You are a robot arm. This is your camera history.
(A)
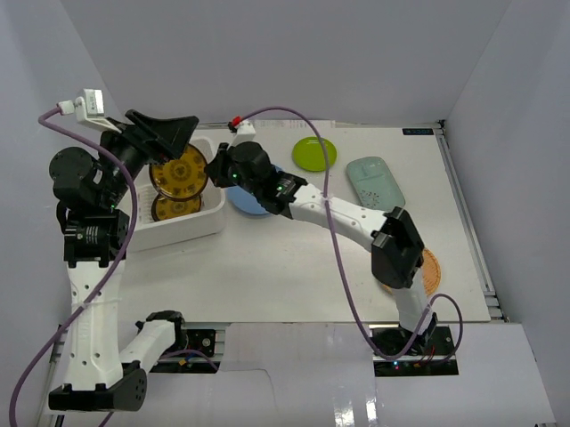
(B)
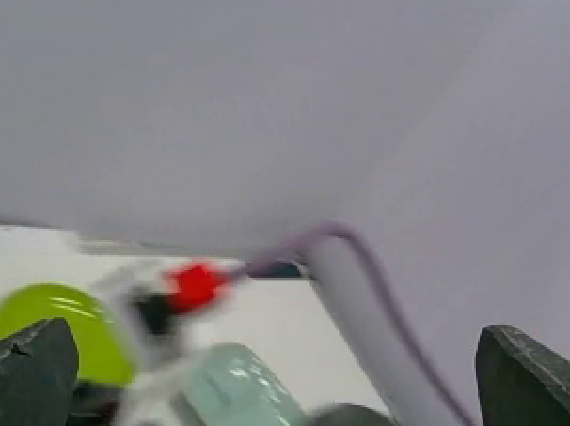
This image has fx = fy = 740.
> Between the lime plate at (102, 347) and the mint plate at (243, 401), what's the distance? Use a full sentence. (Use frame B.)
The distance from the lime plate at (102, 347) to the mint plate at (243, 401) is 6.7 inches.
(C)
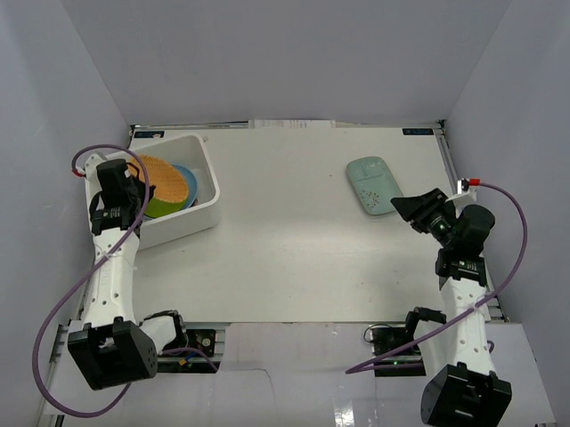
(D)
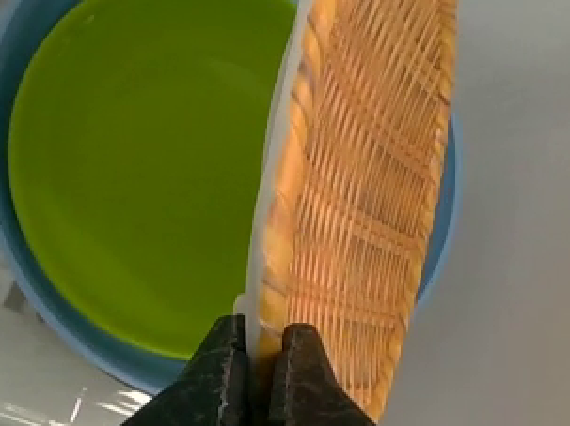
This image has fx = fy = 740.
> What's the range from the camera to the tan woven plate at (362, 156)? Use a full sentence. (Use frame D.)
Along the camera's viewing axis, the tan woven plate at (362, 156) is 8.0 inches out.
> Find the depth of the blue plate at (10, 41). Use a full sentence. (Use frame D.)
The blue plate at (10, 41) appears at a camera distance of 10.1 inches.
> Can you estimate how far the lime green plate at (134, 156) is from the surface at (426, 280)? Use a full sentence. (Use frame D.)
As the crow flies, the surface at (426, 280) to the lime green plate at (134, 156) is 5.3 inches.
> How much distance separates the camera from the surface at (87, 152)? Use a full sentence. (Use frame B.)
The estimated depth of the surface at (87, 152) from the camera is 32.5 inches.
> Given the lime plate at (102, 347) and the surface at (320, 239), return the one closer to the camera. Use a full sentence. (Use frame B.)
In the comparison between the lime plate at (102, 347) and the surface at (320, 239), the closer to the camera is the lime plate at (102, 347).
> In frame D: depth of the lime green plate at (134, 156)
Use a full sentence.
The range from the camera to the lime green plate at (134, 156) is 10.7 inches.
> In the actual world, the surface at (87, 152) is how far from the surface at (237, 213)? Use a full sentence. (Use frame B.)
The surface at (237, 213) lies at a distance from the surface at (87, 152) of about 10.9 inches.
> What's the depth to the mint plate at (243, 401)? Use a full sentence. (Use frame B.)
Measured from the camera, the mint plate at (243, 401) is 32.7 inches away.
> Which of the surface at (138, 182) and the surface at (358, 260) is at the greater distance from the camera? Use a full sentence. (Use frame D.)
Of the pair the surface at (138, 182) and the surface at (358, 260), the one farther out is the surface at (138, 182).
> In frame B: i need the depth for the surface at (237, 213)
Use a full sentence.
The distance from the camera to the surface at (237, 213) is 41.2 inches.
